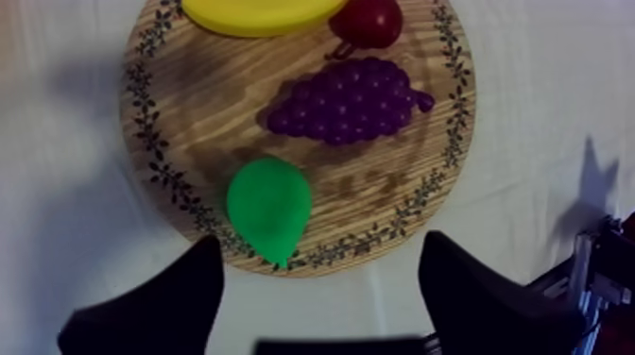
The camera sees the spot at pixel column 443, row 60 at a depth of 33 cm.
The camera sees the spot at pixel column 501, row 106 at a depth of 36 cm.
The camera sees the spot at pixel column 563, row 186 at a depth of 41 cm.
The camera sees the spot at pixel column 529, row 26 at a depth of 35 cm.
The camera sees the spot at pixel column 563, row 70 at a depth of 38 cm.
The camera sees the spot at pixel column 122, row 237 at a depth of 30 cm.
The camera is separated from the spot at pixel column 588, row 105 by 40 cm.
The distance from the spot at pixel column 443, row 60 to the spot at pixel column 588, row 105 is 27 cm.
